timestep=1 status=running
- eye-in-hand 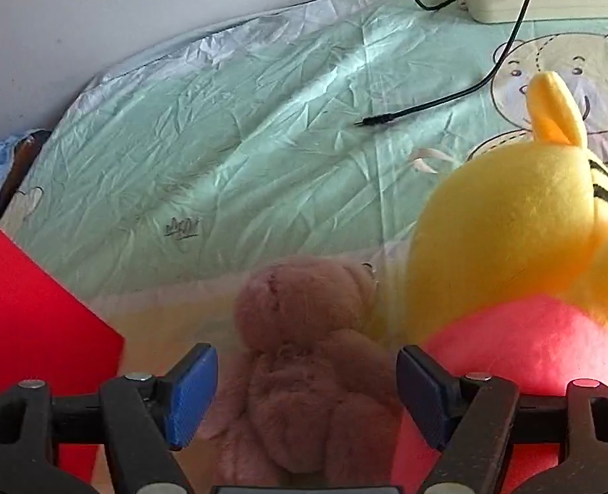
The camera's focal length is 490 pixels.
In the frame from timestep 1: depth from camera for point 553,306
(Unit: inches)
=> 4.4 inches
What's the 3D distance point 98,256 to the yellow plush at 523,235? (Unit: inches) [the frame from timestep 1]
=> 13.1 inches
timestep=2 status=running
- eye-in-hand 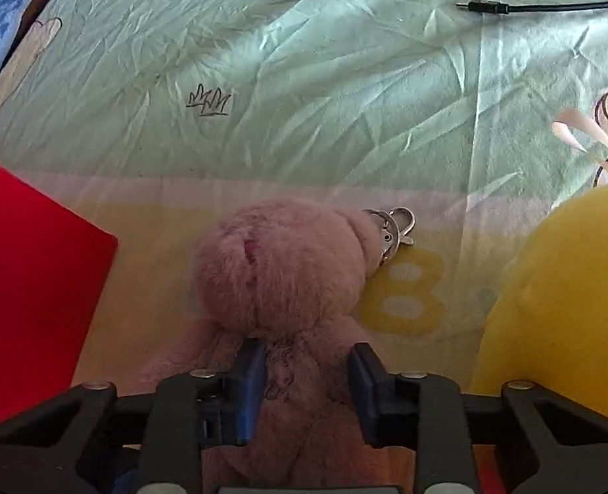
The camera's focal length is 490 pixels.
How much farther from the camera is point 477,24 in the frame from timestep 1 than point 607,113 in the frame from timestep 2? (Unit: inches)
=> 7.8 inches
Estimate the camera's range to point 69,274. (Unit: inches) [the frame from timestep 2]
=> 8.8 inches
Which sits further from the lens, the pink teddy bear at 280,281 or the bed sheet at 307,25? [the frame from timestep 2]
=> the bed sheet
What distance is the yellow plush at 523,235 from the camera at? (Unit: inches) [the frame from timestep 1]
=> 5.3 inches
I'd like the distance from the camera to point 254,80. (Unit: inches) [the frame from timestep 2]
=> 10.3 inches
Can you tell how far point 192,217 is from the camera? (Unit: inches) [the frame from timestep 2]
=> 9.6 inches
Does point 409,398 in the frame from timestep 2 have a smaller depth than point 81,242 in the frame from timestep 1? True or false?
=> true
